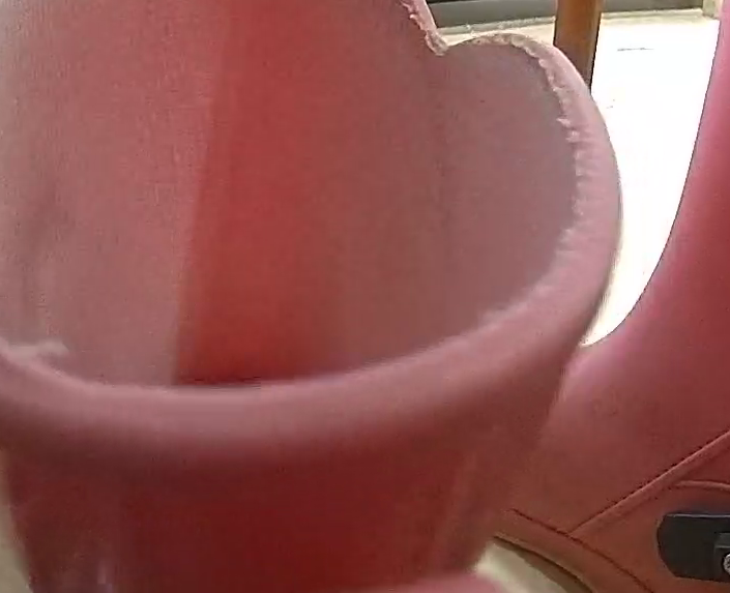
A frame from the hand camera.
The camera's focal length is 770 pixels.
**Question:** Would the spot at x=480, y=18 be farther from the viewpoint than the spot at x=666, y=89? Write 1 for yes and 0 for no.
**Answer:** 1

**Question:** Ranking the spot at x=669, y=85 and the spot at x=648, y=128 by distance from the camera, which comes out farther?
**Answer:** the spot at x=669, y=85

**Question:** how far the spot at x=648, y=128 from the spot at x=480, y=18
Round it.
**Answer:** 36 cm

